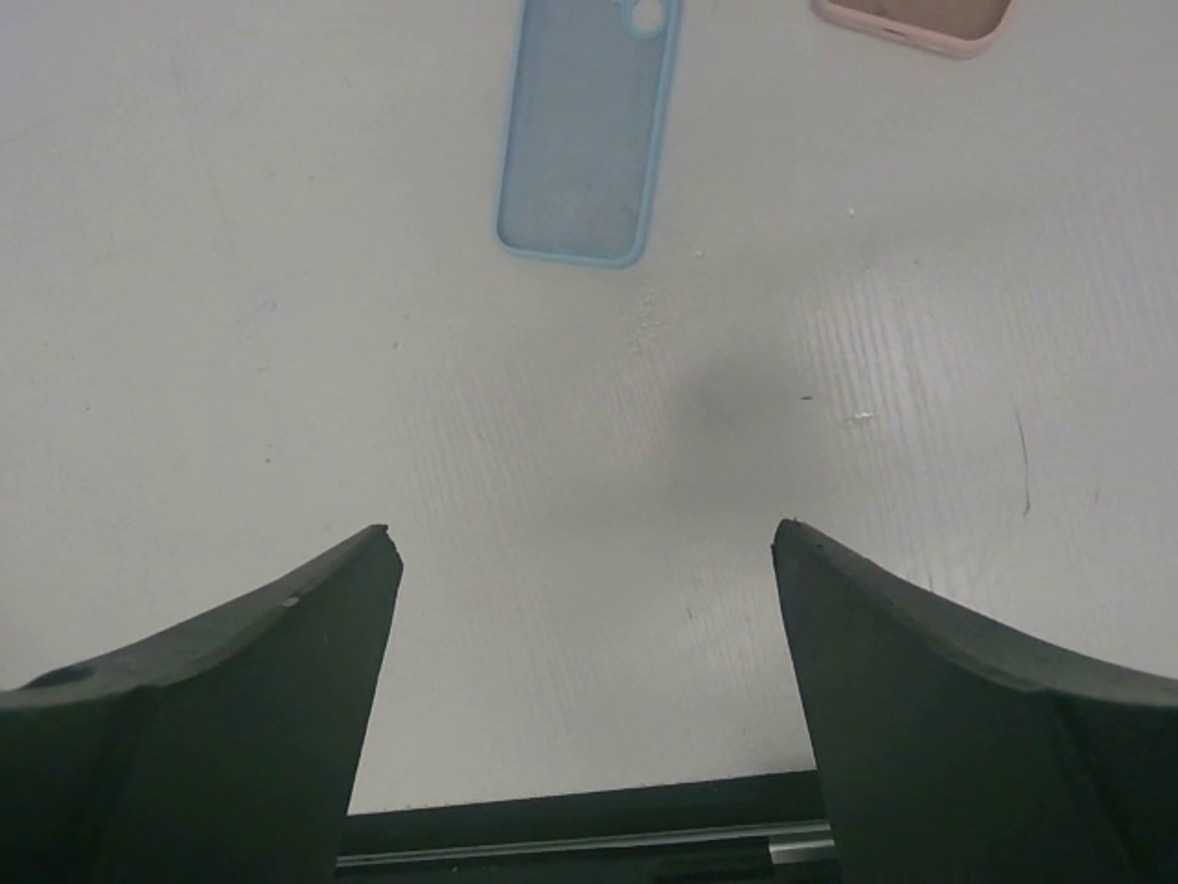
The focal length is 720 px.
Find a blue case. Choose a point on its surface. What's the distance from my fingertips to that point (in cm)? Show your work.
Where the fingertips would meet: pixel (584, 537), depth ≈ 14.9 cm
Blue case: pixel (591, 78), depth ≈ 34.0 cm
Ahead = object depth - fingertip depth = 34.0 - 14.9 = 19.1 cm
Right of the fingertips ≈ 0.2 cm
Down from the fingertips ≈ -19.6 cm
Distance = √(ahead² + right² + down²) = √(19.1² + 0.2² + (-19.6)²) = 27.4 cm
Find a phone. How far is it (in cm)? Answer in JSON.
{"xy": [959, 28], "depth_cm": 29.5}
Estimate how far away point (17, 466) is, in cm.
45.7
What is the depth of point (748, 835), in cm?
36.5
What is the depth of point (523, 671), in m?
0.39
